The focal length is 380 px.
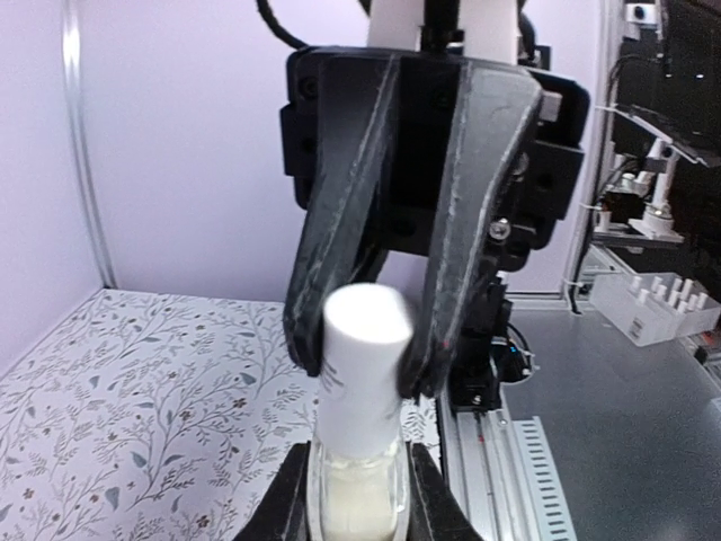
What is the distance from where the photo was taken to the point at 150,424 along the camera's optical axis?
42.1 cm

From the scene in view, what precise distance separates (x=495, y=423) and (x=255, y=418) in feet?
0.989

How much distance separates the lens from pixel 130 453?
0.373 m

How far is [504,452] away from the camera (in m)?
0.389

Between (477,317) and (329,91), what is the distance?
41.5 centimetres

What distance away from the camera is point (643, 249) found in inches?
38.77

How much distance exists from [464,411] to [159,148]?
0.699m

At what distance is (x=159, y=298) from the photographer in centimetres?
71.3

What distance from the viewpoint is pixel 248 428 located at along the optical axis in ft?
1.411

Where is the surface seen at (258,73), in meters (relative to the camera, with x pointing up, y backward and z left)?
(0.329, -0.590, 0.169)

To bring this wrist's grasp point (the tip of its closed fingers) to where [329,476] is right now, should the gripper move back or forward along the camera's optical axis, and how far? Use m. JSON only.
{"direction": "back", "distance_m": 0.023}

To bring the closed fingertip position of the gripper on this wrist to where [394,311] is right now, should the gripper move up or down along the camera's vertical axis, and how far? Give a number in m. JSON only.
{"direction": "up", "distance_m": 0.044}

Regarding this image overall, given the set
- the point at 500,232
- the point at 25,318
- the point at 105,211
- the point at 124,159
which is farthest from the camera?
the point at 105,211

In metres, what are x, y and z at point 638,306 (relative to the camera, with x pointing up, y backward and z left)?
(-0.072, -0.555, -0.500)

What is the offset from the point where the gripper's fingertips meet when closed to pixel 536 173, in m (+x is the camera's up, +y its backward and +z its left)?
(0.081, -0.015, -0.056)

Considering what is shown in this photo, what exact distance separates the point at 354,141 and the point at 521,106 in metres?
0.040

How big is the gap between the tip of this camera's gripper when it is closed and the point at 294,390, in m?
0.429

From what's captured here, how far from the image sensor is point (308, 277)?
6.2 centimetres

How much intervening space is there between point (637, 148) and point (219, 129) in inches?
30.28

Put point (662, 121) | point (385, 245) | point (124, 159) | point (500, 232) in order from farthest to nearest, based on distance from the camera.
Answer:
point (124, 159) → point (662, 121) → point (385, 245) → point (500, 232)

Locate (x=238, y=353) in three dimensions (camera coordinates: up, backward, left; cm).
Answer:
(-13.6, -56.5, 18.3)

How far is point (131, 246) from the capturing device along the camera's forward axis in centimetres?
75.7

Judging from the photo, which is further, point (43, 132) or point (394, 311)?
point (43, 132)

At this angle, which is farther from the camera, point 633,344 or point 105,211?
point 105,211

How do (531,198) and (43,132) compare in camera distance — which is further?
(43,132)

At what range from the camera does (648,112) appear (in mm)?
489

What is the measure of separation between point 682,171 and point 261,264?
2480 millimetres
